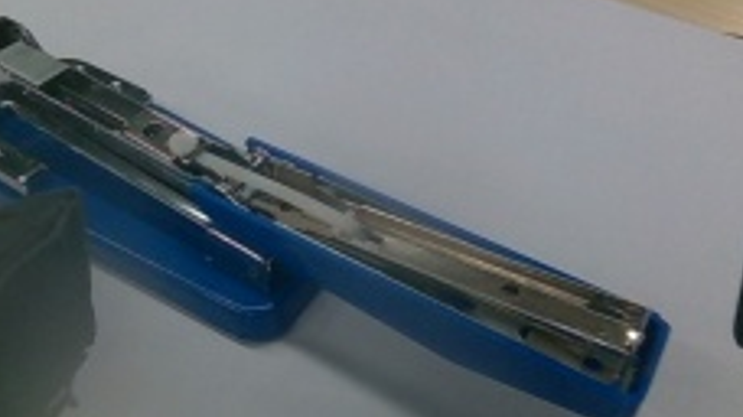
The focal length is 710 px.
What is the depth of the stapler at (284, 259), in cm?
17.9
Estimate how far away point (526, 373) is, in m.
0.15
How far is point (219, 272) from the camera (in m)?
0.19
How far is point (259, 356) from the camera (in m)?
0.18
